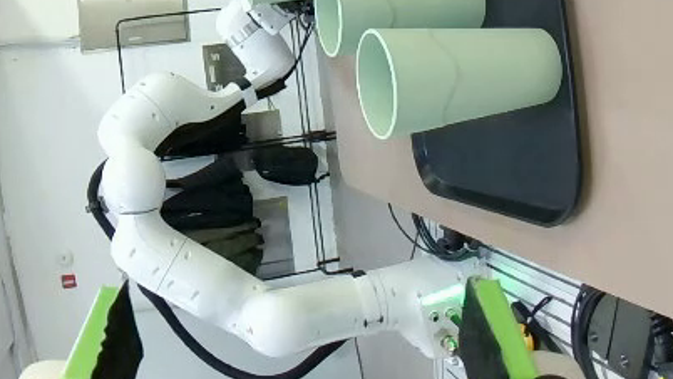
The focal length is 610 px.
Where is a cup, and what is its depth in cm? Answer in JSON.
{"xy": [426, 79], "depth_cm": 43.5}
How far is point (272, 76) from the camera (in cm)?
117.6
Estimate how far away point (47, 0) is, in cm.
397.4
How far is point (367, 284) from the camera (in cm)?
98.4
